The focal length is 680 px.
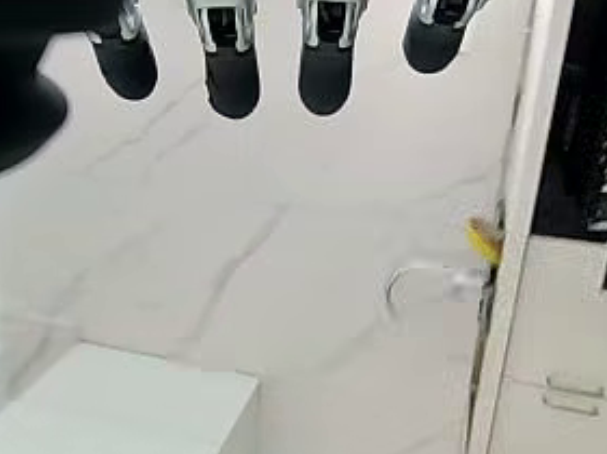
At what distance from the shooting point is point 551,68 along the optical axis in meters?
1.415

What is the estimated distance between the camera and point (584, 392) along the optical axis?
5.664 feet

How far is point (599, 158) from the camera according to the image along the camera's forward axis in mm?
1450

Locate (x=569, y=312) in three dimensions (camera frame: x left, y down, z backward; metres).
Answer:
(-0.637, 0.203, -1.660)

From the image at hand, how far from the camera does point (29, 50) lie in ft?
0.210

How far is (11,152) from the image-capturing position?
66mm

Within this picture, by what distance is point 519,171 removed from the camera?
5.023ft

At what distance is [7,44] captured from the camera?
0.193 ft

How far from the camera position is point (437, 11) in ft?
0.511

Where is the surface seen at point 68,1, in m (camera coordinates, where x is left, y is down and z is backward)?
(0.022, -0.021, -0.061)

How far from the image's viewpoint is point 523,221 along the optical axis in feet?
5.089

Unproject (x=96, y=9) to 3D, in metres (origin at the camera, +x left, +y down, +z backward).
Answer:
(0.020, -0.021, -0.065)
